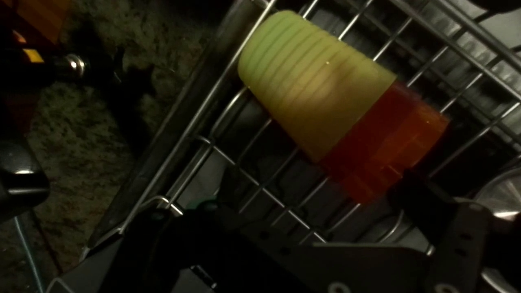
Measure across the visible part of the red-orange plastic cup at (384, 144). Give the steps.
Physical size: about 7.1 cm
Edges: (343, 188), (425, 102)
Apparent size = sqrt((425 - 343)^2 + (188 - 102)^2) = 119 px
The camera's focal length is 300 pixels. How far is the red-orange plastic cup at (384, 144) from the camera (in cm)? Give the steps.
Depth = focal length * physical size / apparent size = 300 * 7.1 / 119 = 17.9 cm
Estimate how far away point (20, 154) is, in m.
0.15
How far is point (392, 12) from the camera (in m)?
0.22
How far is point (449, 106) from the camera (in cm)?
22.8
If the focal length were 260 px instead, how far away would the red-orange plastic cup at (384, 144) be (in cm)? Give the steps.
Depth = focal length * physical size / apparent size = 260 * 7.1 / 119 = 15.5 cm
